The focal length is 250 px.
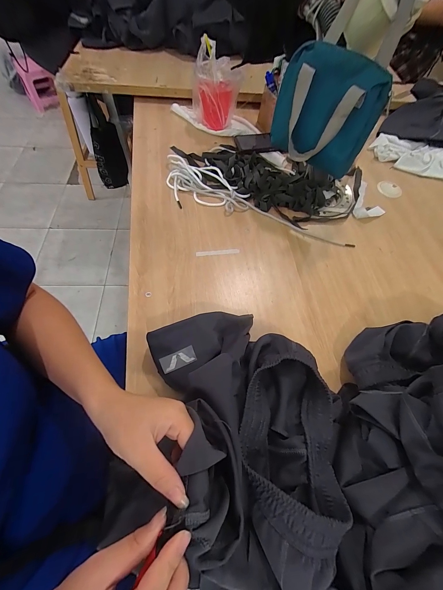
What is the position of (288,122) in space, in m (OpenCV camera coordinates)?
(0.136, -0.353, 0.508)

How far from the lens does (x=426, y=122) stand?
834mm

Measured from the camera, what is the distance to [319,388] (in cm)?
36.4

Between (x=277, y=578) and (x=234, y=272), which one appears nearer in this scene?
(x=277, y=578)

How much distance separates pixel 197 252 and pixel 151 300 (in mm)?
148

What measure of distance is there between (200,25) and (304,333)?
3.607 feet

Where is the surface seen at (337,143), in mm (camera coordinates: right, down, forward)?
(220, -287, 471)

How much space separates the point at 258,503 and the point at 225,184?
25.01 inches

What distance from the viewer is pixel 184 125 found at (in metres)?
0.791

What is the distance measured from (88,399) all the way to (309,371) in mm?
302

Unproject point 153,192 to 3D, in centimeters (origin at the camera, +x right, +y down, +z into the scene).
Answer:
(-17.4, -26.1, 63.5)

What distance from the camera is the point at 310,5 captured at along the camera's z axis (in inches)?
17.76

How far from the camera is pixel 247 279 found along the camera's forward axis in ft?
1.744

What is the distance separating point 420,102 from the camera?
0.833 metres

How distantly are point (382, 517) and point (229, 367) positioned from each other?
24.8 cm

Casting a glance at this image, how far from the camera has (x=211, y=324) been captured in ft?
1.349

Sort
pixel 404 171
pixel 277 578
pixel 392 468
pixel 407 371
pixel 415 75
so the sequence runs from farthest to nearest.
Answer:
pixel 415 75, pixel 404 171, pixel 407 371, pixel 392 468, pixel 277 578

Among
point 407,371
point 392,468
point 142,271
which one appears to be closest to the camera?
point 392,468

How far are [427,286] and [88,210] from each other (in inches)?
71.28

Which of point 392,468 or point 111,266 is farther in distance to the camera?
point 111,266

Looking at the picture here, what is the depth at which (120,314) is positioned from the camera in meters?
1.334

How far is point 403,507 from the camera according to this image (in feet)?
0.955

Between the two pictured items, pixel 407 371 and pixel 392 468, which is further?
pixel 407 371
